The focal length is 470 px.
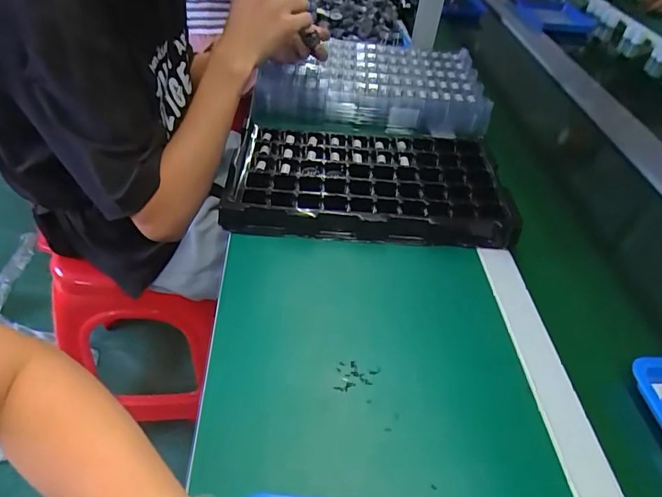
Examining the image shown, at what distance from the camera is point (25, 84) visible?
520mm

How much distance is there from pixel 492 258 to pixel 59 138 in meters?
0.534

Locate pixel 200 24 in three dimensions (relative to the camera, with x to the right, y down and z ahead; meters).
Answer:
(-0.342, -0.587, 1.222)

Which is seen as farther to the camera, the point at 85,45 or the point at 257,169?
the point at 257,169

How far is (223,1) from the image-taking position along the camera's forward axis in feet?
3.601

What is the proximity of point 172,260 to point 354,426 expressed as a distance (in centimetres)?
42.3

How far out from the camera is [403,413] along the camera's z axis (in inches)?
15.79

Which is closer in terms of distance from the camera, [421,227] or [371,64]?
[421,227]

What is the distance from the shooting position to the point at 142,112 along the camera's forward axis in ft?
1.789

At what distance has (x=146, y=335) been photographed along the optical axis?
4.070 ft

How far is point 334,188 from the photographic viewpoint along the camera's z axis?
590 mm

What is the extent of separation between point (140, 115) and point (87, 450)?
396mm

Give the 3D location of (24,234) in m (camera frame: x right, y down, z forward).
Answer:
(-0.905, -0.040, 1.374)

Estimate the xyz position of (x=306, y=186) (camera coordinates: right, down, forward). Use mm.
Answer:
(-30, -78, 585)

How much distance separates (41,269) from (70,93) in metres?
1.083

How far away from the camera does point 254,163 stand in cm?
61.1

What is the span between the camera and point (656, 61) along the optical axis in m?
1.136

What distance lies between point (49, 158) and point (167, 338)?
0.743m

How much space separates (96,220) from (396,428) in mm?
518

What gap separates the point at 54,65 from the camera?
1.628ft

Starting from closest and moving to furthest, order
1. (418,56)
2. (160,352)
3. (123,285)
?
(123,285) → (418,56) → (160,352)

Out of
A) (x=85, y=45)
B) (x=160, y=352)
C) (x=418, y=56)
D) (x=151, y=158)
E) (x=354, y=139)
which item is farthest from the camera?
(x=160, y=352)
